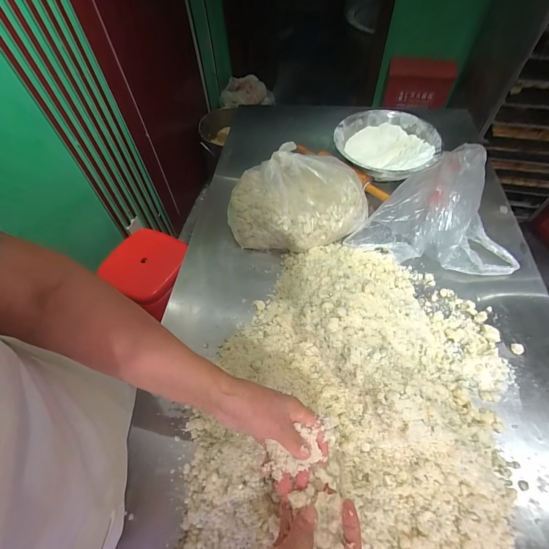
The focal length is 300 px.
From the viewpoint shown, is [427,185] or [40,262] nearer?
[40,262]

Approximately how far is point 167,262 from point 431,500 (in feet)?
3.347

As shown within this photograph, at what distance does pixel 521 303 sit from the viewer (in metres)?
0.607

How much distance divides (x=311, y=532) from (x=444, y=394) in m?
0.316

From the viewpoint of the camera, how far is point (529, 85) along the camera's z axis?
121.0 centimetres

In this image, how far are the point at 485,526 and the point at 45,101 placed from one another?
1391mm

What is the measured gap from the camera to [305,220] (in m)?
0.662

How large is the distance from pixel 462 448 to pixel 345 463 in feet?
0.537

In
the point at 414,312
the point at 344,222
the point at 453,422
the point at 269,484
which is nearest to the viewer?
the point at 269,484

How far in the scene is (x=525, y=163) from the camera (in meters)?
1.441

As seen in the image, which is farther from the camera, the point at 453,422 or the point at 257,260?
the point at 257,260

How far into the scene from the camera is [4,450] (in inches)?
7.66

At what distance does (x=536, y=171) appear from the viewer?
1.455 m

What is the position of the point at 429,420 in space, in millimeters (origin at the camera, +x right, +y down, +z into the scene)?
(222, 210, 432)

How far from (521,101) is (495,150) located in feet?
0.677

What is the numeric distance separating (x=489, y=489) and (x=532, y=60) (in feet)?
4.725

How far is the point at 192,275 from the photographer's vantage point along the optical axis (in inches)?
27.46

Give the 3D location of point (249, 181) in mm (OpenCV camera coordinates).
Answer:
(-63, -232, 749)

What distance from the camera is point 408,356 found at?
20.46 inches

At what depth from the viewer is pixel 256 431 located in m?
0.334

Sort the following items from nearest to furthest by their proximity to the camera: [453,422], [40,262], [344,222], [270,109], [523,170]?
[40,262] < [453,422] < [344,222] < [270,109] < [523,170]

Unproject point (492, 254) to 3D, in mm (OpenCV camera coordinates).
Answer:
(499, -45, 689)
